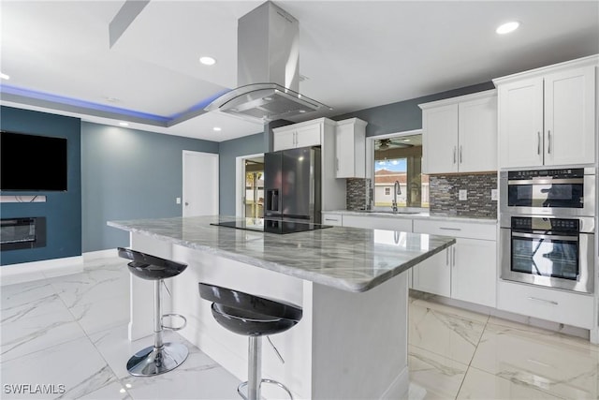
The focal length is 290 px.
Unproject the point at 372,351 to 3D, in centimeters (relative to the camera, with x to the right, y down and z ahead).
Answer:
(37, 76, 146)

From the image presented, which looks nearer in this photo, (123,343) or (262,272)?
(262,272)

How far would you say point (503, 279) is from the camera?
8.72ft

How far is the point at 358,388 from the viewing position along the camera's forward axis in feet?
4.52

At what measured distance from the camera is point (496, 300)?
2695 mm

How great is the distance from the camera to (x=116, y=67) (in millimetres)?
3074

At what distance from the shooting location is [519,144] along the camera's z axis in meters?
2.60

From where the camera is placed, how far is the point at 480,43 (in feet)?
7.95

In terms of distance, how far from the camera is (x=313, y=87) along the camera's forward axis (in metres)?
3.45

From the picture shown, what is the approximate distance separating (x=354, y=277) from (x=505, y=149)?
2.60 meters

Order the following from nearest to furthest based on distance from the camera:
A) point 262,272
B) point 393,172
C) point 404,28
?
1. point 262,272
2. point 404,28
3. point 393,172

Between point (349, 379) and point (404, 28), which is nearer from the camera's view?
point (349, 379)

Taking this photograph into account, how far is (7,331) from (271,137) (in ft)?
12.0

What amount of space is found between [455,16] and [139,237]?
289 centimetres

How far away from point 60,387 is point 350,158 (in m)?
3.56

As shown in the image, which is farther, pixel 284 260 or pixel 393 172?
pixel 393 172

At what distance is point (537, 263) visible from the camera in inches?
98.5

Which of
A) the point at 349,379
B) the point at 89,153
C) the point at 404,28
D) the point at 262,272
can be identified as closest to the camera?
the point at 349,379

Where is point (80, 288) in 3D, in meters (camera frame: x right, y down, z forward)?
(-2.59, 1.05, 3.46)

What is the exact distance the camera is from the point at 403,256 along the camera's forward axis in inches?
45.2

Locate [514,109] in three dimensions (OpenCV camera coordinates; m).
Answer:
(1.92, -0.81, 2.62)

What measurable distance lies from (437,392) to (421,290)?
5.06 ft

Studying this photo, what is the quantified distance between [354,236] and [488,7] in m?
1.79
